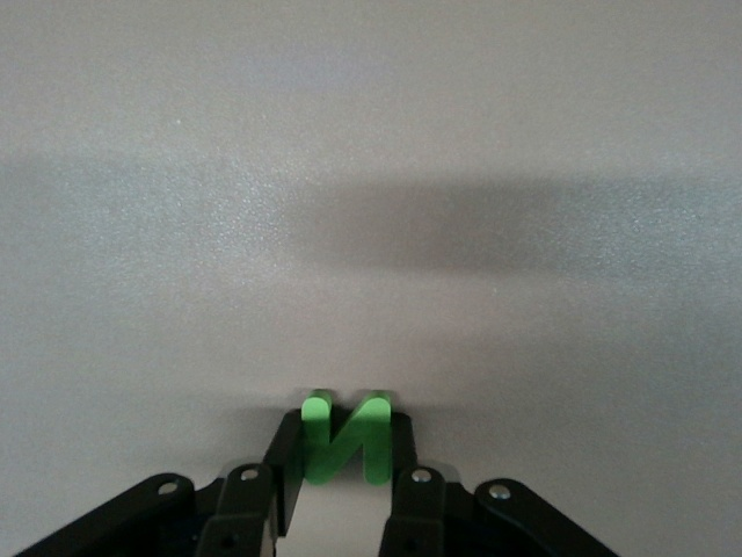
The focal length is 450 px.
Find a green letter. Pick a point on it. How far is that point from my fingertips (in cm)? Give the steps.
Where the fingertips would meet: at (346, 453), depth: about 16.4 cm
Green letter: at (366, 429), depth: about 14.6 cm
Ahead = object depth - fingertip depth = 14.6 - 16.4 = -1.8 cm
Right of the fingertips: about 0.8 cm
Down from the fingertips: about -1.5 cm
Total distance = sqrt(ahead^2 + right^2 + down^2) = sqrt((-1.8)^2 + 0.8^2 + (-1.5)^2) = 2.5 cm
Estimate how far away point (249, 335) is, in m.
0.153
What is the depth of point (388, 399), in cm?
15.1
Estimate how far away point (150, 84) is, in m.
0.142
